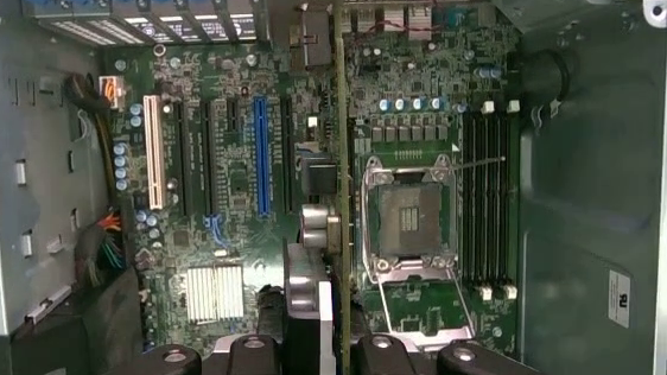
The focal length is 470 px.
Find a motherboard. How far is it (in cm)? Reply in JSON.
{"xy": [228, 145], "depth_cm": 36.4}
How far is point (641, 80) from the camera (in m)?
0.238
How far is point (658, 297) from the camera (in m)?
0.231
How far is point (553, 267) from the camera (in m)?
0.334
